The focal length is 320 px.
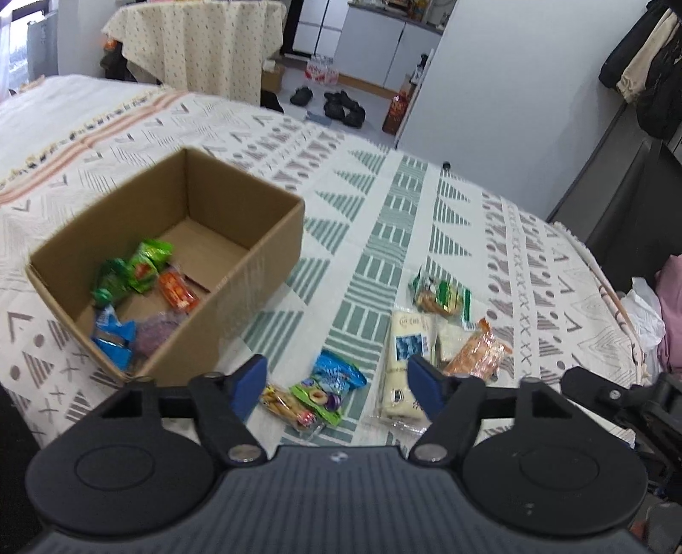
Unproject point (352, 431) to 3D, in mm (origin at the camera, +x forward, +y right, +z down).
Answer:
(238, 12, 121)

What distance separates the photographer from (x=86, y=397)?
0.188 meters

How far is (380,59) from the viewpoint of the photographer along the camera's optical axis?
6.829 ft

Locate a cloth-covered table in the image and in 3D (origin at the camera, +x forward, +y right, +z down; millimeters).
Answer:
(200, 38), at (600, -371, -659)

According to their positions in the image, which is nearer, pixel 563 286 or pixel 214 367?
pixel 214 367

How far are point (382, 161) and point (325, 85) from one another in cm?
204.2

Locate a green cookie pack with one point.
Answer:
(441, 293)

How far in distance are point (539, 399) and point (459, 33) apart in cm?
156.2

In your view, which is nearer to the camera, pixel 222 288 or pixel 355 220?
pixel 222 288

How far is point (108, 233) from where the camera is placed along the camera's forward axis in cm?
22.7

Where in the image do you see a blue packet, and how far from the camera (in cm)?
(338, 375), 24.7 cm

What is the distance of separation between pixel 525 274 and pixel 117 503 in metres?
0.532

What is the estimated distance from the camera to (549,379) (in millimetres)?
317

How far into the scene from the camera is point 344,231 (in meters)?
0.400

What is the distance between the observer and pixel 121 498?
0.037 metres

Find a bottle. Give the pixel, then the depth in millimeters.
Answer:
(394, 113), 1652 millimeters

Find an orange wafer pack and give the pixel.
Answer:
(475,356)

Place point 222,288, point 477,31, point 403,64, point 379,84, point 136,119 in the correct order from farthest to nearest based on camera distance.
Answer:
point 379,84 → point 403,64 → point 477,31 → point 136,119 → point 222,288

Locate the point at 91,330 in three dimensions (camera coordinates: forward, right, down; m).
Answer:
(0.222, -0.225, 0.043)

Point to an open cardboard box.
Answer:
[264,238]

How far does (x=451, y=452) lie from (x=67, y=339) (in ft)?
1.036

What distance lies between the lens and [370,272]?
36.3 centimetres

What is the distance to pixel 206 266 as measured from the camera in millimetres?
299
